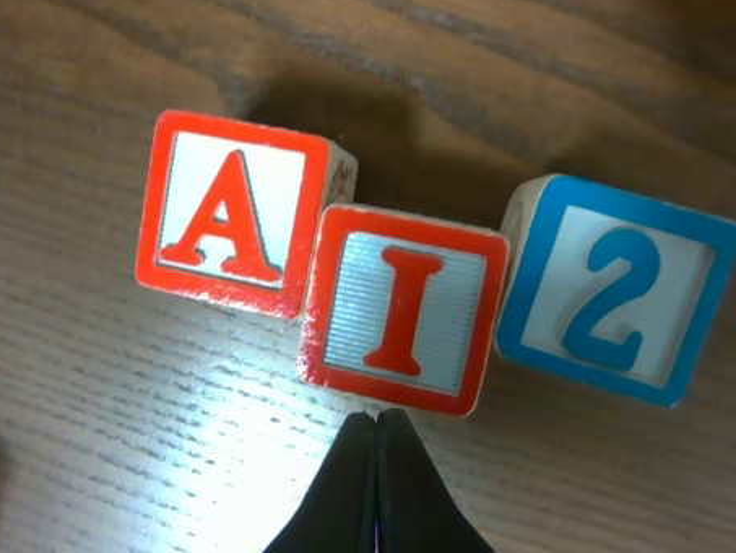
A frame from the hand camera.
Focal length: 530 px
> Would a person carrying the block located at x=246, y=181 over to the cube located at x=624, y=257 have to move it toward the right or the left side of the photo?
Right
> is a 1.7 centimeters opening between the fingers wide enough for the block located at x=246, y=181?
No
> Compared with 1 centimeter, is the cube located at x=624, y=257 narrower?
No
